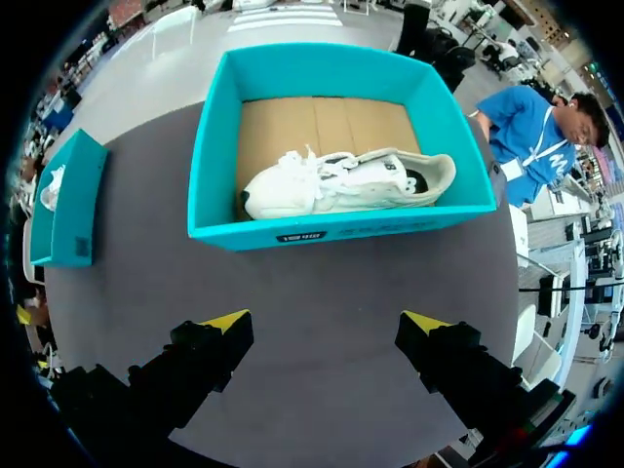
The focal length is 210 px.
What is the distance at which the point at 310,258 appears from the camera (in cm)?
30.6

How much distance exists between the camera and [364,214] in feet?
0.590

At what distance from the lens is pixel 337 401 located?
277 mm

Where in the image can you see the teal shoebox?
(331, 229)

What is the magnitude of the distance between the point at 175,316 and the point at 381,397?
39.2 cm

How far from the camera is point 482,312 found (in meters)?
0.341

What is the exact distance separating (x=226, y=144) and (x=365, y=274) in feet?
0.945

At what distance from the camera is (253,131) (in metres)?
0.314

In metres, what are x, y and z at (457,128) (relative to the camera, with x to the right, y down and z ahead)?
(0.214, -0.182, 0.249)

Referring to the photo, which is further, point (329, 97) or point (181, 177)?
point (329, 97)

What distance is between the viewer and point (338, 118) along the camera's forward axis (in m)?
0.342

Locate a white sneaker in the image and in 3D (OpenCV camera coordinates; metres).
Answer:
(346, 181), at (0.023, -0.066, 0.227)

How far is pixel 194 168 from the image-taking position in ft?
0.534

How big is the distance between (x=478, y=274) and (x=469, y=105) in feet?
7.772

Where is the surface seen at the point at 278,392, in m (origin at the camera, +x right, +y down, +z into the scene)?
(-0.081, 0.255, 0.267)

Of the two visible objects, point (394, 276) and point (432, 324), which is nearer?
point (432, 324)

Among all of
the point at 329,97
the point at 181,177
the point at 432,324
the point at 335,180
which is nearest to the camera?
the point at 432,324

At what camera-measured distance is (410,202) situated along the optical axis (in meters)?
0.233

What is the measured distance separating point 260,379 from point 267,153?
37.7cm
